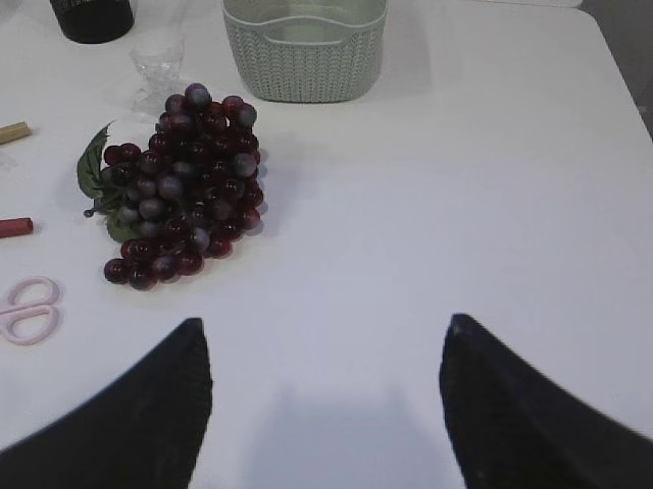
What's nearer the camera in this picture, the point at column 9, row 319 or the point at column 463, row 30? point at column 9, row 319
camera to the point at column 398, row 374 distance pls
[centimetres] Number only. 34.3
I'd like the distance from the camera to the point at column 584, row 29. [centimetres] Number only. 60.4
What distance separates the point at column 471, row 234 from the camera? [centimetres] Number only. 41.5
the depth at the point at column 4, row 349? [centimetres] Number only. 34.4
